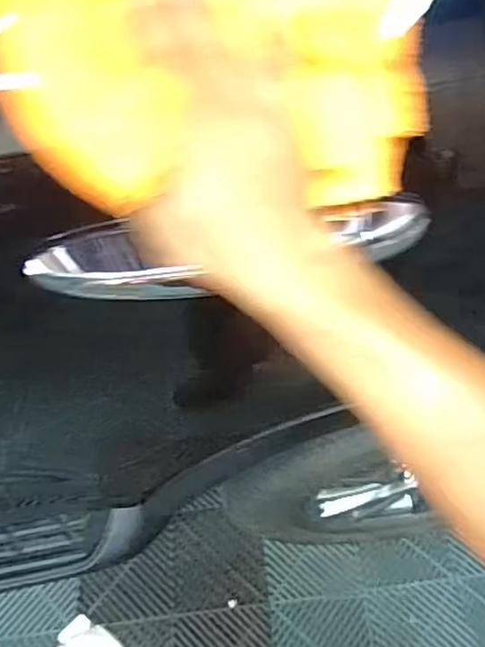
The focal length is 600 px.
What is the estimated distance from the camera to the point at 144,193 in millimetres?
268

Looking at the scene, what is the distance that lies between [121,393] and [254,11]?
54.65 inches

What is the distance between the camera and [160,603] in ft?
4.384

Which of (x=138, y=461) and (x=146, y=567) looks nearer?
(x=146, y=567)

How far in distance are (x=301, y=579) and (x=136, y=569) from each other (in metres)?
0.342

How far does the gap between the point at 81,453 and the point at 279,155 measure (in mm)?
1402

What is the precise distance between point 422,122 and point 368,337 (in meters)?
0.119

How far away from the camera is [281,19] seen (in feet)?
0.930

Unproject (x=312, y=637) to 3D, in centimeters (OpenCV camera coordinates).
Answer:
(14.3, 61.3, 128.3)

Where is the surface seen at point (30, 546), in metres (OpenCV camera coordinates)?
(-0.345, 0.358, 1.072)

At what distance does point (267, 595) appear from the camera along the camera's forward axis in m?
1.319

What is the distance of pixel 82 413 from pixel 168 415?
0.788 feet

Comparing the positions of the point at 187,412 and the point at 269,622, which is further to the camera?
the point at 187,412

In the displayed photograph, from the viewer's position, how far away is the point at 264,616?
1.301 meters

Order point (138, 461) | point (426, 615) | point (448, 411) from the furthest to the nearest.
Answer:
point (138, 461) → point (426, 615) → point (448, 411)

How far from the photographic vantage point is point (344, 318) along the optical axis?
0.312 m

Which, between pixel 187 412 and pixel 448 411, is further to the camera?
pixel 187 412

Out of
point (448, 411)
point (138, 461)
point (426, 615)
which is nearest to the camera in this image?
point (448, 411)

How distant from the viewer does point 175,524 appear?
136.8cm

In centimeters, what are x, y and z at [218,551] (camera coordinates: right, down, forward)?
(-4.7, 47.2, 135.1)

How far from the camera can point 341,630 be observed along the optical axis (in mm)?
1282

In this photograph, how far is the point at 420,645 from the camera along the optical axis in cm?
124.3

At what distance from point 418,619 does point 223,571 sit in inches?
15.80
